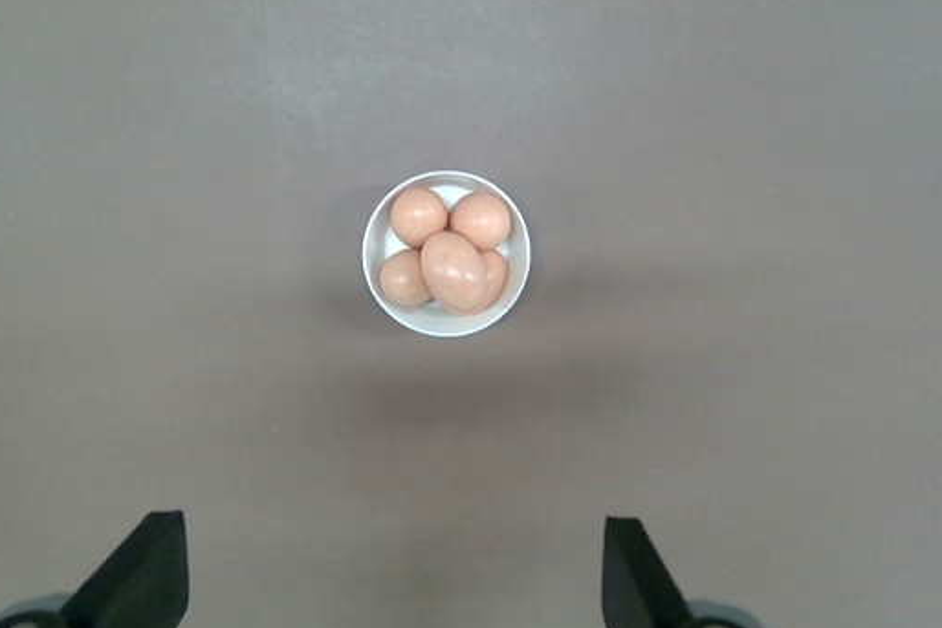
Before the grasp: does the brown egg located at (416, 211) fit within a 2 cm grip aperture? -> no
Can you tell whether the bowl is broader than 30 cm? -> no
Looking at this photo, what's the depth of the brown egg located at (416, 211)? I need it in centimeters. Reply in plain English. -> From the look of it, the brown egg located at (416, 211) is 49.4 cm from the camera.
